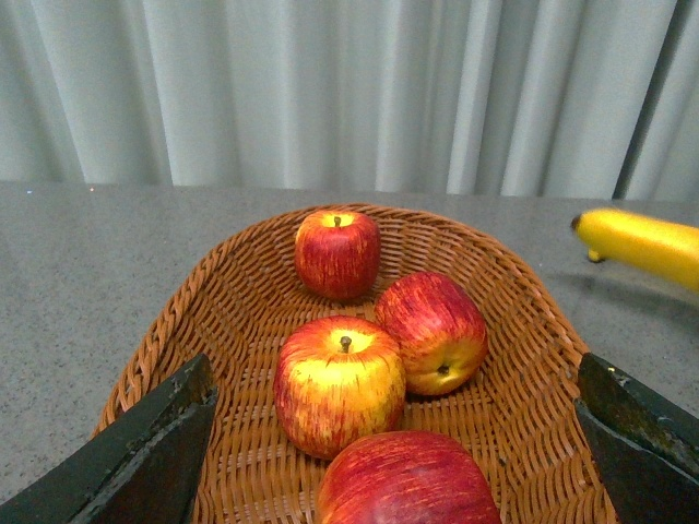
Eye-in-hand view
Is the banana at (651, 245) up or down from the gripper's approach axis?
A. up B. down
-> B
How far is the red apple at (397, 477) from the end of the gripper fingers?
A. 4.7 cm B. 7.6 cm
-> B
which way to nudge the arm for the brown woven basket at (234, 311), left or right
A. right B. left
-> B
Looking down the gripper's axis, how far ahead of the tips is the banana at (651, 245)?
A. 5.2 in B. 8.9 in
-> B
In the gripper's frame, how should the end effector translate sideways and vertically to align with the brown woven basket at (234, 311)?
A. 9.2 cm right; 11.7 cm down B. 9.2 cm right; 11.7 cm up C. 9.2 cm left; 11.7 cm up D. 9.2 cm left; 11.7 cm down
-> D
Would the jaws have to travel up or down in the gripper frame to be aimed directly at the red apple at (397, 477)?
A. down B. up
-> A
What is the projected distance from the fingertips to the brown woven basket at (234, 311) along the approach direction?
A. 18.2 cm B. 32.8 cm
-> A
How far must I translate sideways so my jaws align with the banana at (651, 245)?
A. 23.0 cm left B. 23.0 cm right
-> B
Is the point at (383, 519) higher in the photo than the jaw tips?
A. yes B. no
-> B
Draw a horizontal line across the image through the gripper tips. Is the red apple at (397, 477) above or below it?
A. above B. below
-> B
